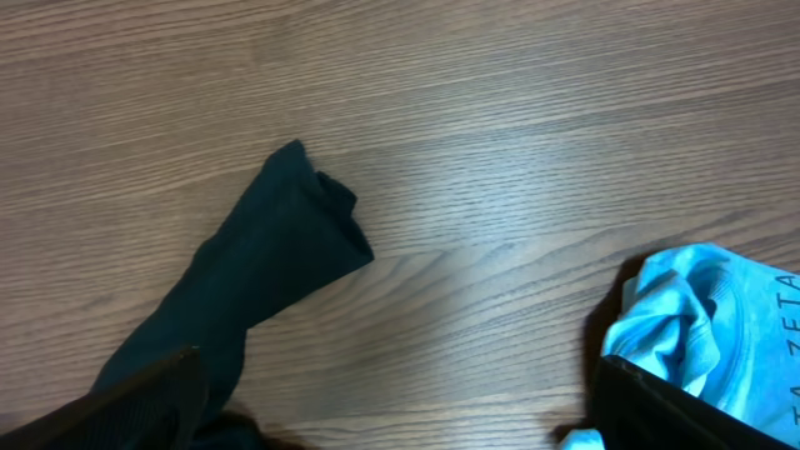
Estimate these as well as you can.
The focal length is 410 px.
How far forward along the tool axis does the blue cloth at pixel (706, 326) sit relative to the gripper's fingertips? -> ~15.7cm.
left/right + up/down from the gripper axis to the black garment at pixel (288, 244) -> Left: 7.8cm and down: 6.4cm.
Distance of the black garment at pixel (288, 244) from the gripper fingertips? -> ~20.4cm.
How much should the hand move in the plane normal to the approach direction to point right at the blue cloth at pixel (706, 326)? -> Right: 21.9cm and down: 11.9cm.
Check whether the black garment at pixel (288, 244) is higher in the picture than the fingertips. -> Yes.
